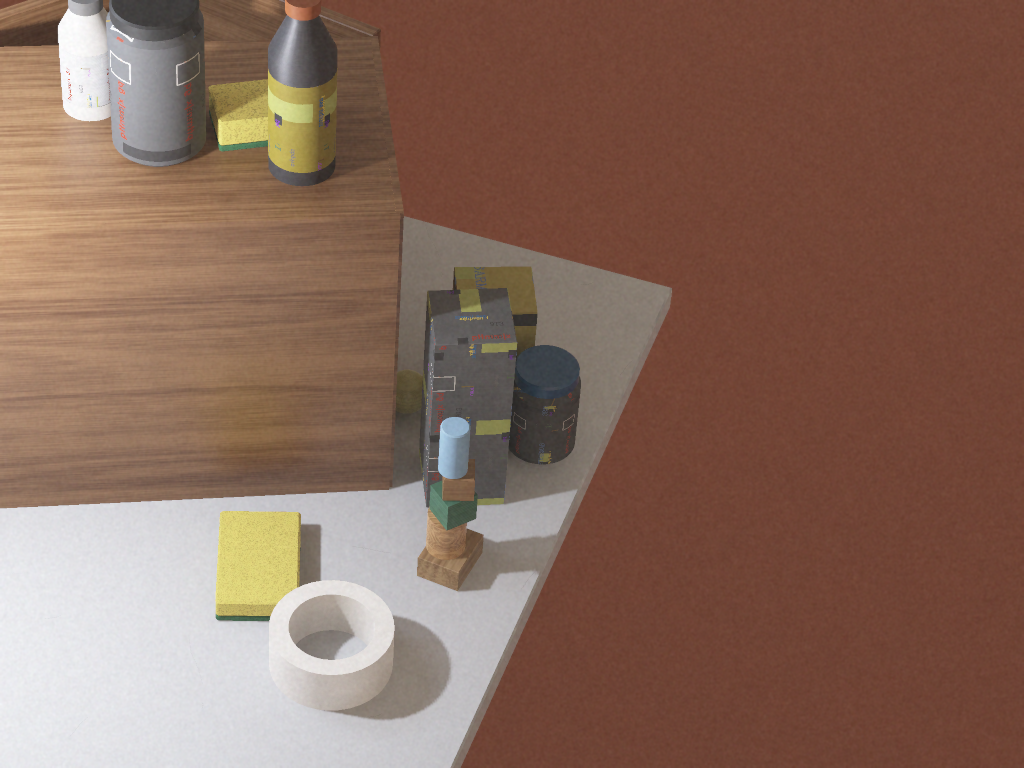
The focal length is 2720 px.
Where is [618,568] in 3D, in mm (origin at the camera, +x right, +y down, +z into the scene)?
(139, 241, 3561)

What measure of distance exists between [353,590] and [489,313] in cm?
27.7

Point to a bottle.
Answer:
[302,97]

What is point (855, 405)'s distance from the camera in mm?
3812

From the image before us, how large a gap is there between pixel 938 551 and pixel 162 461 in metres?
1.424

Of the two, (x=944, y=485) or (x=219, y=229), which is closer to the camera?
(x=219, y=229)

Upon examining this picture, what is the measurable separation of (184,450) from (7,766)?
0.351m

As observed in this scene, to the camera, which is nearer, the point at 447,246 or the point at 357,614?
the point at 357,614

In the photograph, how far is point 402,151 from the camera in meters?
4.159

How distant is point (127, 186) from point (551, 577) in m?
1.320

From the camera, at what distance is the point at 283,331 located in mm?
2422

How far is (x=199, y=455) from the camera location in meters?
2.517

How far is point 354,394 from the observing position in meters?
2.487

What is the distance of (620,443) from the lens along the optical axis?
3.729 m

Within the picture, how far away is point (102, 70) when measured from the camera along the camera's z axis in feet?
7.811

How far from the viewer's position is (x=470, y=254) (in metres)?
2.832

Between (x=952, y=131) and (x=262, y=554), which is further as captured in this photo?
(x=952, y=131)

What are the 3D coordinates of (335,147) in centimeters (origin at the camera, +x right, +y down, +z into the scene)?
(-15.4, -20.6, 237.1)
